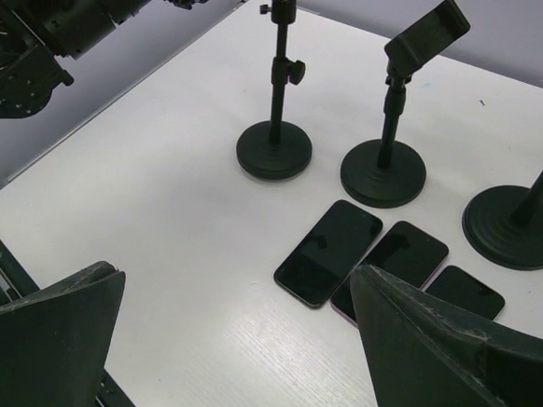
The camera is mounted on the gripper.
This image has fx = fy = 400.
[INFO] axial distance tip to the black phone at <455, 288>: 0.149 m
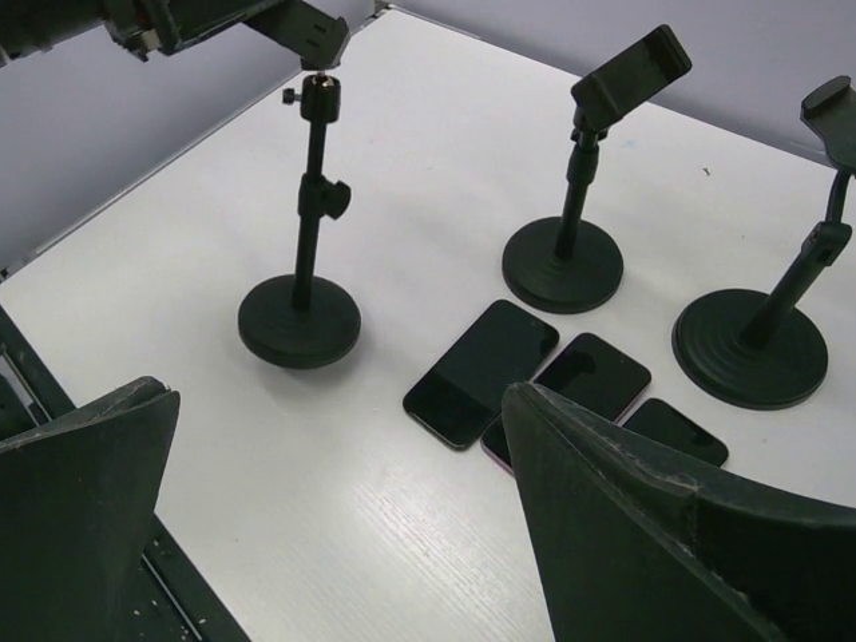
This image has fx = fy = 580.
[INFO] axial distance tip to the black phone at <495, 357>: 0.223 m
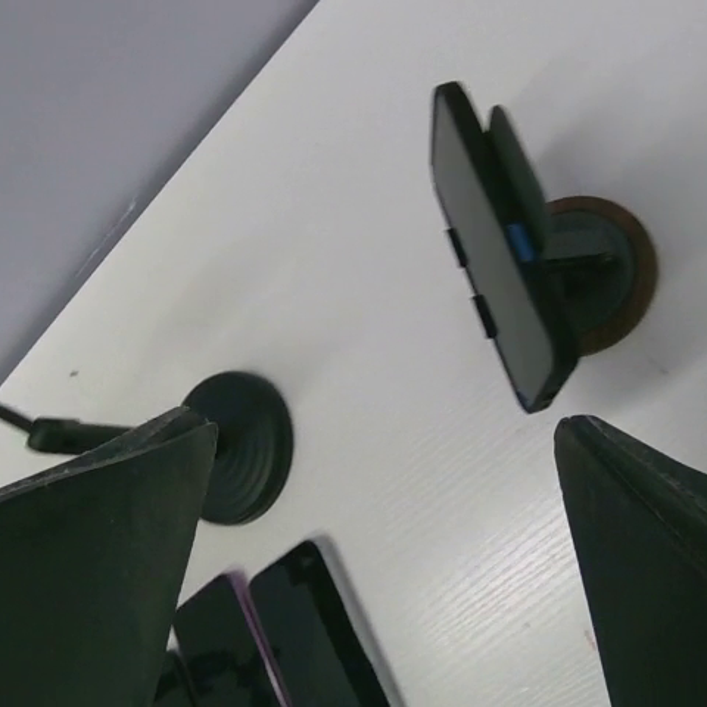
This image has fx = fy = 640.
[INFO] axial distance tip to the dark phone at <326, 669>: 0.017 m
